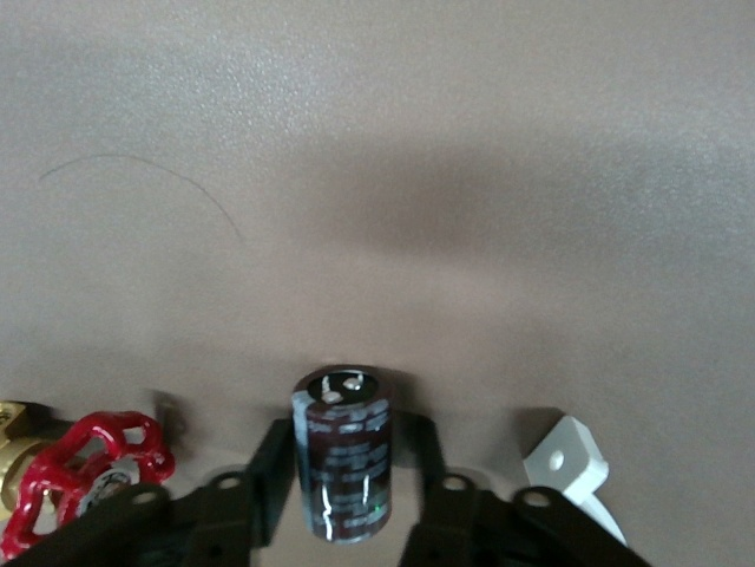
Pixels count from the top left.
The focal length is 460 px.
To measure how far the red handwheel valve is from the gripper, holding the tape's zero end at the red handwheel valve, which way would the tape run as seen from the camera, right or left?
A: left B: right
B
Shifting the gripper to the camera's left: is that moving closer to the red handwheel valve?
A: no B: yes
B
